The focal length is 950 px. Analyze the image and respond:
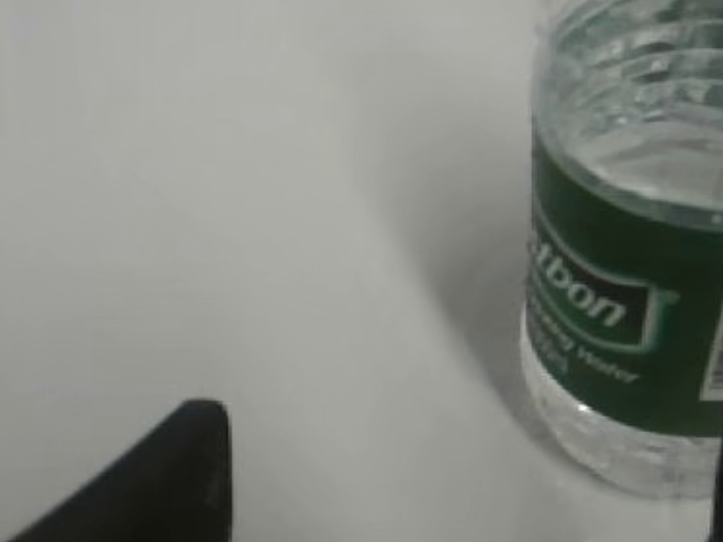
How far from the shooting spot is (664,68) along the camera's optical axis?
0.387 ft

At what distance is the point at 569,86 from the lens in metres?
0.130

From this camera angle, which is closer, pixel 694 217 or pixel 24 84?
pixel 694 217

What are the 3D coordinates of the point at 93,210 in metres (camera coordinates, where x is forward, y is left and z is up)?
(0.258, 0.069, 0.016)

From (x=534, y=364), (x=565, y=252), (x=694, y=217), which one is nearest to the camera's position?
(x=694, y=217)

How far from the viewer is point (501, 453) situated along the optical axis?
7.62 inches

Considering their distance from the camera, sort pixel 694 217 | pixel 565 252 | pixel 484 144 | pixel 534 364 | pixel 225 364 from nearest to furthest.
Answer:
pixel 694 217 → pixel 565 252 → pixel 534 364 → pixel 225 364 → pixel 484 144

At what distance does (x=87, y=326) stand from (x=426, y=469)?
89mm

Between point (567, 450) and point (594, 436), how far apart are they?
0.50 inches

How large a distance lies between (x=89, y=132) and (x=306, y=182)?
0.070 meters

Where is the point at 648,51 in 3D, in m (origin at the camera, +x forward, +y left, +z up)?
(0.119, -0.037, 0.028)

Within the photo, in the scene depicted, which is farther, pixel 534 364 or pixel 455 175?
pixel 455 175

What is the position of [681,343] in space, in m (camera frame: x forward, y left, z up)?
(0.141, -0.048, -0.011)

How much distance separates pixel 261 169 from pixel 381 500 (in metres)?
0.106

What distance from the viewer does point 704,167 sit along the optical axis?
119mm

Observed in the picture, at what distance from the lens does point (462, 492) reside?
189mm

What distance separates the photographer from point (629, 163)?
0.409ft

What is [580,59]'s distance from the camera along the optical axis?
127 mm

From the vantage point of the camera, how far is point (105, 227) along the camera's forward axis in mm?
253

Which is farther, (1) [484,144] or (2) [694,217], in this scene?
(1) [484,144]

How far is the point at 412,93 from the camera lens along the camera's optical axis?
0.277 meters

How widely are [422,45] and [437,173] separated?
0.061 m
